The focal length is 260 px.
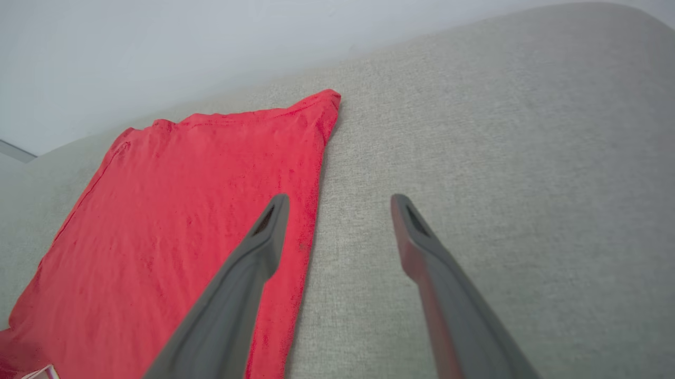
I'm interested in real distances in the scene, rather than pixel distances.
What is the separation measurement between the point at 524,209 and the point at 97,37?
686 millimetres

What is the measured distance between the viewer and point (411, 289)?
16.0 cm

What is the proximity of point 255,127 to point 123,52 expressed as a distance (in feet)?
1.36

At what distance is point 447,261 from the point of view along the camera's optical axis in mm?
74

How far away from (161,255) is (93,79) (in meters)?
0.55

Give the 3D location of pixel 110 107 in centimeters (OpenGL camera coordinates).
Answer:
(-53.5, 18.8, -59.0)

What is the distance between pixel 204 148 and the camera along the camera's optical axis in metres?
0.29

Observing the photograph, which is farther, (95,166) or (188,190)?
(95,166)

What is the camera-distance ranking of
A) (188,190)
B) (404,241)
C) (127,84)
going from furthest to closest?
(127,84), (188,190), (404,241)

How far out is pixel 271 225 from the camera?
0.283 ft

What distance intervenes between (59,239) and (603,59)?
594mm

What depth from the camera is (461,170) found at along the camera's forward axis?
0.19 m

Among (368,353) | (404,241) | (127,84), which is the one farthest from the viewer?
(127,84)

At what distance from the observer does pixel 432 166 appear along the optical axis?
19.6 cm

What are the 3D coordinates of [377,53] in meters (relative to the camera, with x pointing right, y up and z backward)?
(0.049, 0.158, -0.303)

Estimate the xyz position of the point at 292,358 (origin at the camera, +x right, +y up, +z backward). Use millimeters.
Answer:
(-27, -108, -160)

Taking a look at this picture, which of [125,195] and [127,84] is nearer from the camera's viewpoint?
[125,195]

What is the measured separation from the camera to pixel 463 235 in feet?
0.55

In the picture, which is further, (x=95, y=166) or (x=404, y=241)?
(x=95, y=166)

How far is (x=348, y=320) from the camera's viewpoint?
161 millimetres

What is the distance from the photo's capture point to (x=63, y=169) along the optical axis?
39.8 centimetres

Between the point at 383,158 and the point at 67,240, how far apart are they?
0.37m

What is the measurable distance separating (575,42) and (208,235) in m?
0.37
